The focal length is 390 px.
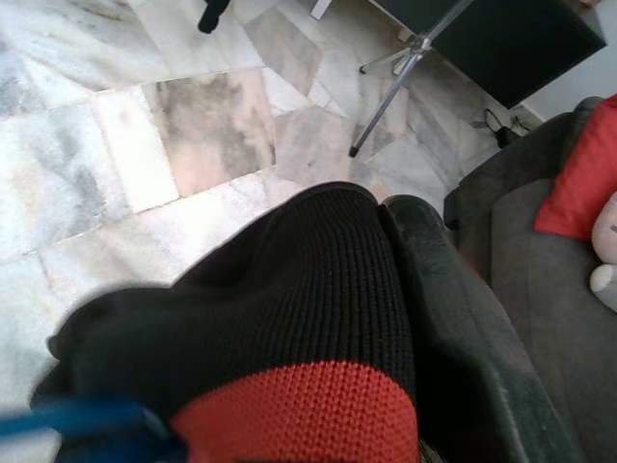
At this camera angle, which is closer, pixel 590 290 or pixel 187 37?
pixel 590 290

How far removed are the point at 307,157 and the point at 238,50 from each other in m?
0.380

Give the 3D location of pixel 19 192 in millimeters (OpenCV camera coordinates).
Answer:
(-547, -62, 742)

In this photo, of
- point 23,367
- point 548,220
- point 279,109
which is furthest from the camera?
point 279,109

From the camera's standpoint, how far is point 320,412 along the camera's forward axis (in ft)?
0.197

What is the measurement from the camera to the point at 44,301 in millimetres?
700

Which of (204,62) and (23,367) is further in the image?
(204,62)

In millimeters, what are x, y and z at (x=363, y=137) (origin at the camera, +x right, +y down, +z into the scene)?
(173, -269, 1202)

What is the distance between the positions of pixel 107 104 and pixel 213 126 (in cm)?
24.7

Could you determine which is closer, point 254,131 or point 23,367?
point 23,367

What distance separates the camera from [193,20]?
111.2 centimetres

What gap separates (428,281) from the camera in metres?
0.065

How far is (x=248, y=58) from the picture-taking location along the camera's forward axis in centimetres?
116.9

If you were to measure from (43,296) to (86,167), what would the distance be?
0.276 meters

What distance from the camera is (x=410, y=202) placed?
0.083m

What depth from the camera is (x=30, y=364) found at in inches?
25.99

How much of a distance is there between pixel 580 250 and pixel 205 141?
0.932 meters

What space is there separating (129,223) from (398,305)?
0.853 m

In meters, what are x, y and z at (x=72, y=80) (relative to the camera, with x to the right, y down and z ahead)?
(-0.524, -0.322, 0.871)

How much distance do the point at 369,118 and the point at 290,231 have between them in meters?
1.354

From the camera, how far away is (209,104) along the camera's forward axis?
103.3cm

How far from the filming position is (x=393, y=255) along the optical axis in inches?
2.81

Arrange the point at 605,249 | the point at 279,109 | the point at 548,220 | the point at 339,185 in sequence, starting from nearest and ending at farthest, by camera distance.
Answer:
the point at 339,185, the point at 605,249, the point at 548,220, the point at 279,109
